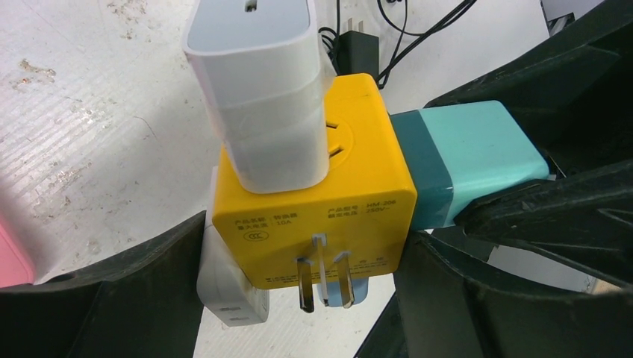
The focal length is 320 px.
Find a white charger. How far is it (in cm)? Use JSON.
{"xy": [251, 45], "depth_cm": 6.1}
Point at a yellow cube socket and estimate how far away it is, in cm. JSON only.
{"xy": [350, 212], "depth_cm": 9.4}
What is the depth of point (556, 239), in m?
0.110
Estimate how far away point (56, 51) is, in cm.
18.5
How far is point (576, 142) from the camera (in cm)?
14.8
